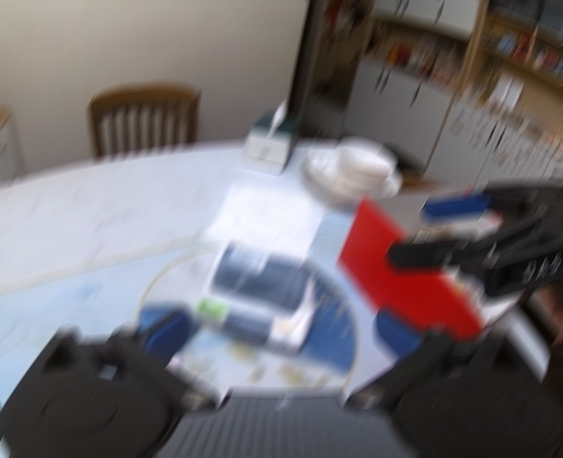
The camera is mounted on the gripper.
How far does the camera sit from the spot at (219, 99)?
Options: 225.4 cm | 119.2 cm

119.2 cm

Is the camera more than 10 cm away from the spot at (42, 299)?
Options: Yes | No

Yes

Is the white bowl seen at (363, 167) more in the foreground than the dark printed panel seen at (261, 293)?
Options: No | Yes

No

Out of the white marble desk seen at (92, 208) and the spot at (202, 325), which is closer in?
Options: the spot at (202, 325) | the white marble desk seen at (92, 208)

the spot at (202, 325)

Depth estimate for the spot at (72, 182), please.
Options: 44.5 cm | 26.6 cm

44.5 cm

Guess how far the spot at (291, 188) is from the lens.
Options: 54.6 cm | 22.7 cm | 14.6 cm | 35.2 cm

54.6 cm

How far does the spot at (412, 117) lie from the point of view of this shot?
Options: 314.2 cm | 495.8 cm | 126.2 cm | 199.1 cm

199.1 cm

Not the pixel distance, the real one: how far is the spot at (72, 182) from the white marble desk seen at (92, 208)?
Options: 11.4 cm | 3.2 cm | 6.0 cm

11.4 cm

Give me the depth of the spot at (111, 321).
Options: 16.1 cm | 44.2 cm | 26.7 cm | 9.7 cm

26.7 cm

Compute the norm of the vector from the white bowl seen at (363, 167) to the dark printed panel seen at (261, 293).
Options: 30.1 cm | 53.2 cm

30.1 cm

